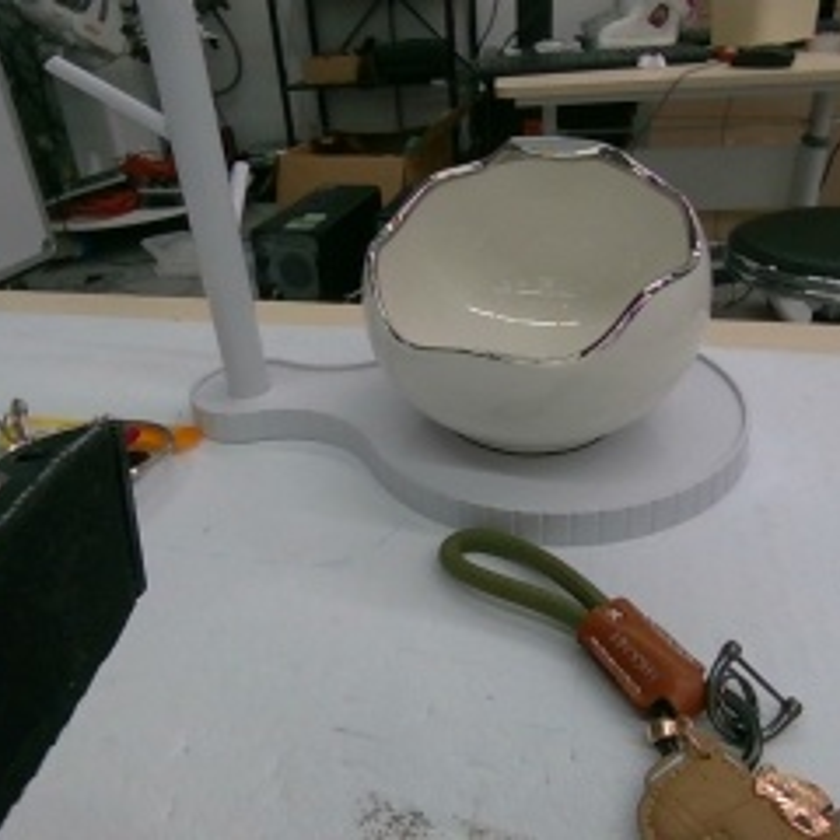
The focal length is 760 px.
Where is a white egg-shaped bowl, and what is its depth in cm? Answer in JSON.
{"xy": [547, 299], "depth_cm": 35.0}
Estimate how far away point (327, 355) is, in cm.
42.0
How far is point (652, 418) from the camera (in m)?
0.33
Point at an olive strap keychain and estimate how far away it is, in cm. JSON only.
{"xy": [547, 593], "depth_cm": 24.4}
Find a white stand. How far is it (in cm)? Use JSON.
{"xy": [705, 463], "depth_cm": 29.7}
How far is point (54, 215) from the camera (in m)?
2.71
